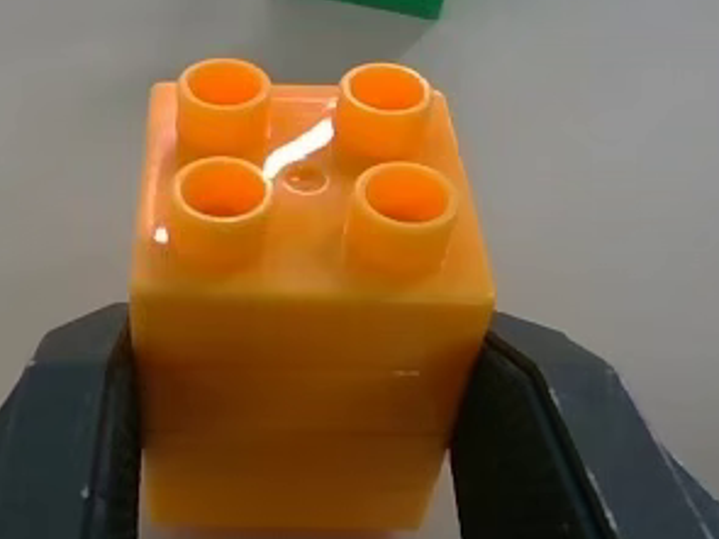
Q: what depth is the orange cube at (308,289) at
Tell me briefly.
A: Close to 8.5 cm.
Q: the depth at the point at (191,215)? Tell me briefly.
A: 8.1 cm.
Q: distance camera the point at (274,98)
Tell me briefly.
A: About 10.3 cm.
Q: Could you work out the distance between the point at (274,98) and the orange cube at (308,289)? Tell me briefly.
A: Roughly 2.7 cm in a straight line.
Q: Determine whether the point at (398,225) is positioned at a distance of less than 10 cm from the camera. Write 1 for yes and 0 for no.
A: 1
